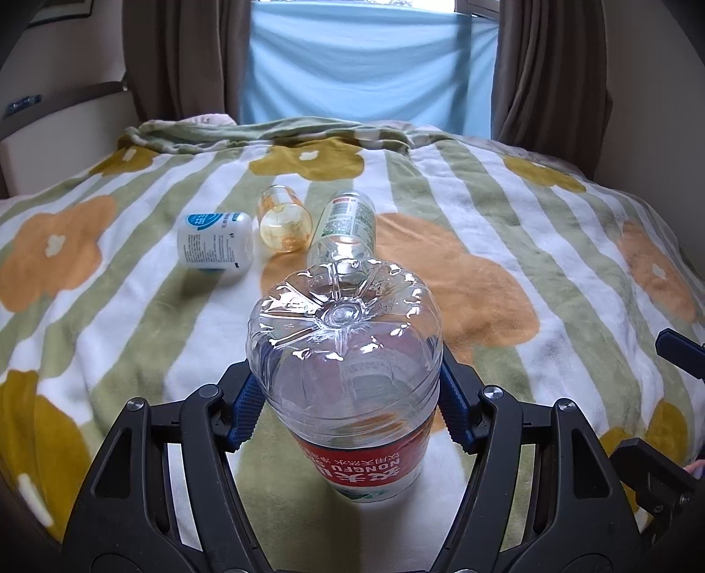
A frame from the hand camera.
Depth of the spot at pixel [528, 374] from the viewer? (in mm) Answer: Roughly 173 mm
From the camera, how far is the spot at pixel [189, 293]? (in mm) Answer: Roughly 241 mm
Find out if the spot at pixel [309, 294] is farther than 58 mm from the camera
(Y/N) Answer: Y
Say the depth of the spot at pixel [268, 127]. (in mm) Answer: Roughly 656 mm
